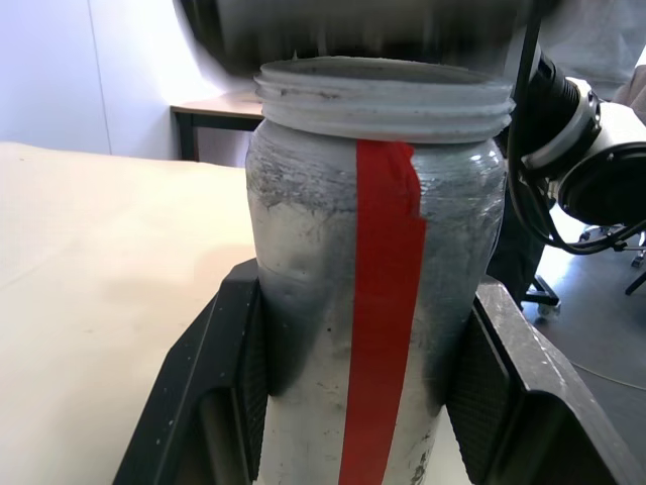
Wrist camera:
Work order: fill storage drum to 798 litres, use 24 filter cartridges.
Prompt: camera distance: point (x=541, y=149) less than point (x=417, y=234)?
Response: No.

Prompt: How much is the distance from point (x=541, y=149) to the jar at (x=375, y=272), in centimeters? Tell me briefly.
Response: Around 24.3 cm.

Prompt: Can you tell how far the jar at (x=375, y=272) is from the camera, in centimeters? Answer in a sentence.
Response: It's 6.0 cm away.

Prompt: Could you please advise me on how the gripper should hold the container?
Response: Grip it firmly around its sides and keep it upright, without squeezing hard enough to deform it.

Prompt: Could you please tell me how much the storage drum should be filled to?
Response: 798 litres

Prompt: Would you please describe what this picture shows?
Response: A scuffed, pale container with a threaded neck and a strip of tape is held between two dark gripper jaws beside a light-coloured surface, with a blurry dark object above it and robotic equipment in the background.

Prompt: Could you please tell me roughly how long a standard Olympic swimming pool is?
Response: 50 metres

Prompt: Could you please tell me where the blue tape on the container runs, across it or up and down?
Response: The tape is actually red, and it runs up and down the container.

